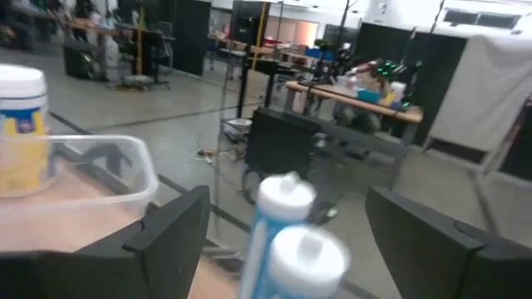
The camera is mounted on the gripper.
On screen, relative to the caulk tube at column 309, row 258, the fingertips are higher.
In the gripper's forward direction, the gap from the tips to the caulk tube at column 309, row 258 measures 3.3 centimeters.
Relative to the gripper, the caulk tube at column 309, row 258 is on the right.
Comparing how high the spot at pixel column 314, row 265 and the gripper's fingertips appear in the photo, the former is lower.
